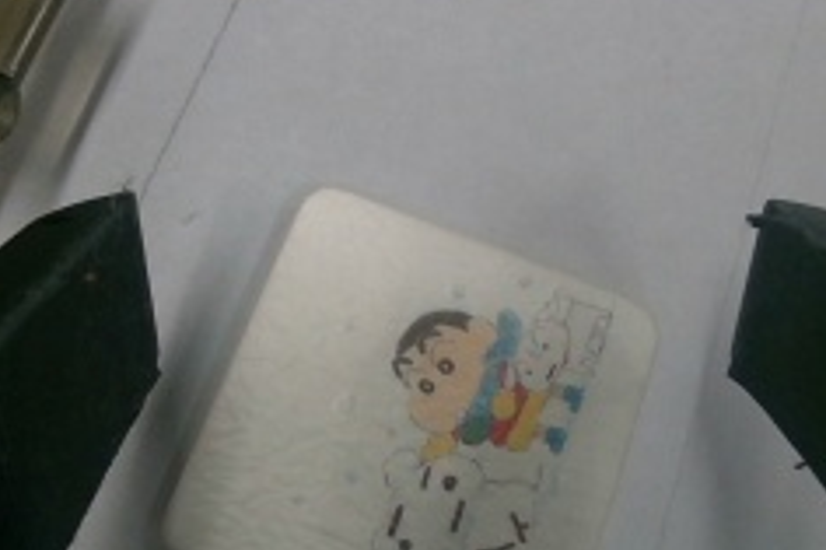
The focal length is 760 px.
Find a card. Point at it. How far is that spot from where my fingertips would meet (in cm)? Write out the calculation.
Where the fingertips would meet: pixel (429, 279), depth ≈ 10.8 cm
Card: pixel (414, 432), depth ≈ 11.0 cm
Forward = object depth - fingertip depth = 11.0 - 10.8 = 0.2 cm
Right of the fingertips ≈ -0.2 cm
Down from the fingertips ≈ 2.2 cm
Distance = √(forward² + right² + down²) = √(0.2² + (-0.2)² + 2.2²) = 2.2 cm
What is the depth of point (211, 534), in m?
0.11
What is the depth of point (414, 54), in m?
0.13
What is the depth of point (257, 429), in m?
0.11
